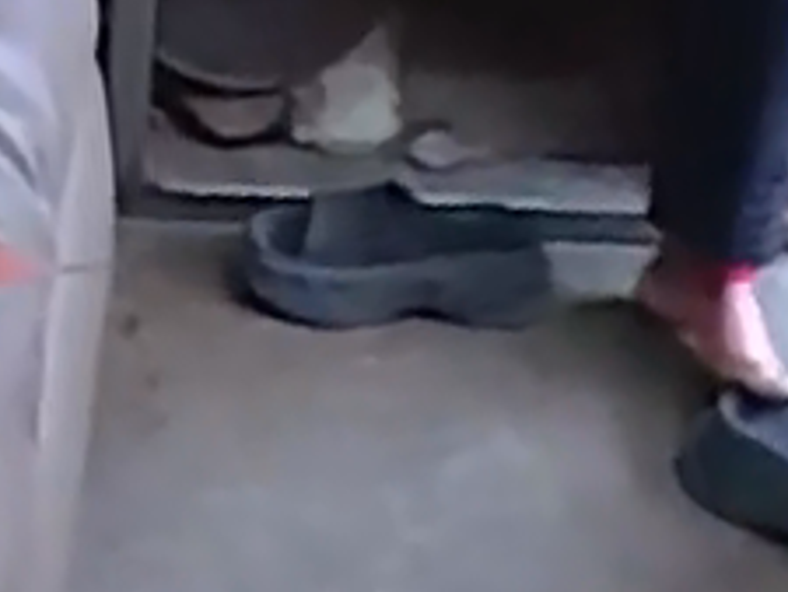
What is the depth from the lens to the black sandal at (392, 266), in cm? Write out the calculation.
Opposite edges: (237, 259), (549, 259)
Real size across the line of sight: about 24.9 cm
Size in the image = 549 - 237 = 312 px
Focal length: about 2120 px
Depth = focal length * real size / size in the image = 2120 * 24.9 / 312 = 169.2 cm
